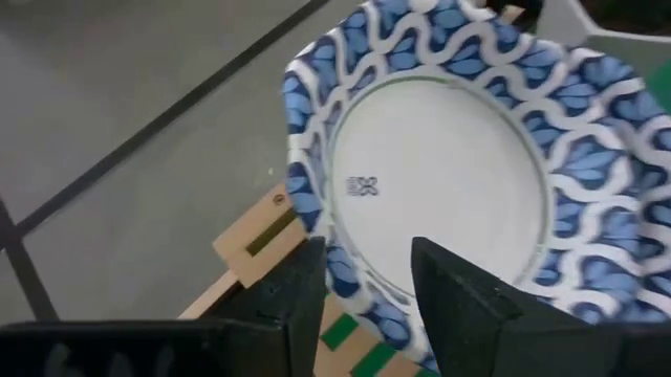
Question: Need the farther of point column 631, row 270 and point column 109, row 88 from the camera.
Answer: point column 109, row 88

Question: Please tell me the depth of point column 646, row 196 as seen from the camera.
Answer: 0.18 m

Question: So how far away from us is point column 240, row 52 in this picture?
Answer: 1.55 m

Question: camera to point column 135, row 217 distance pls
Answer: 1.35 m

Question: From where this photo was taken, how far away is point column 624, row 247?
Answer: 0.18 m

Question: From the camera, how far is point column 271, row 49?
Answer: 1.54 m

